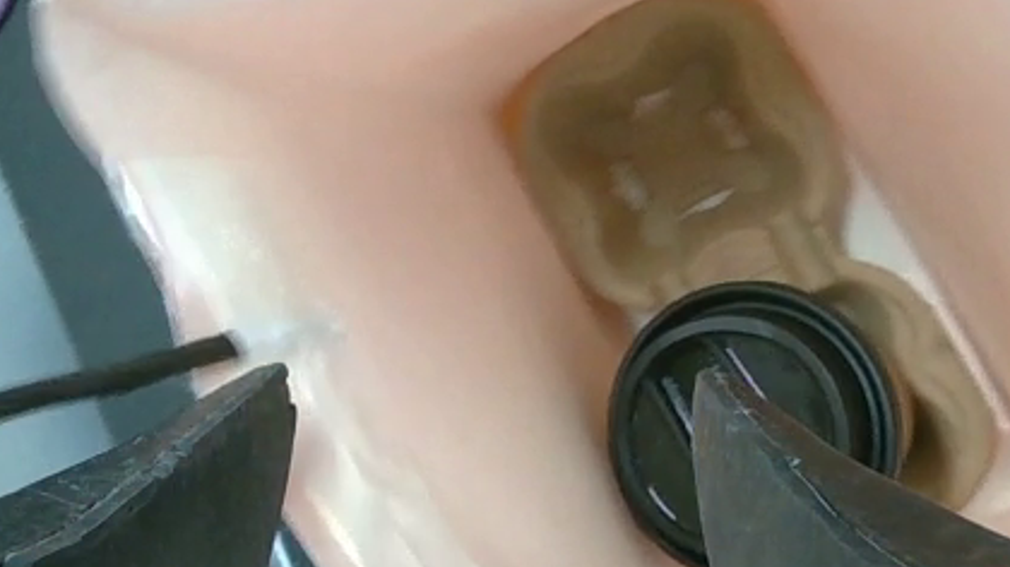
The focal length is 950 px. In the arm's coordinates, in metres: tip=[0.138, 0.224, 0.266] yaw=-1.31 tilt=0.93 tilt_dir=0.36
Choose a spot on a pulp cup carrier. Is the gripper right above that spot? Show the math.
Pulp cup carrier: at (686, 162)
Spot straight below the gripper: (591, 349)
Gap right in the image ≈ 0.039 m
Gap up in the image ≈ 0.071 m
Image right, in the arm's axes = (cos(yaw), sin(yaw)) = (cos(-1.31), sin(-1.31)) = (0.258, -0.966)
Image up, in the arm's axes = (-sin(yaw), cos(yaw)) = (0.966, 0.258)
Move = gap right * image right + gap up * image up = 0.039 * (0.258, -0.966) + 0.071 * (0.966, 0.258) = (0.079, -0.019) m
Goal = tip + move = (0.138, 0.224) + (0.079, -0.019) = (0.217, 0.205) m
Distance to move = sqrt(0.079^2 + (-0.019)^2) = 0.081 m
Lined up (within 0.02 m)? 0.081 >= 0.02, so no
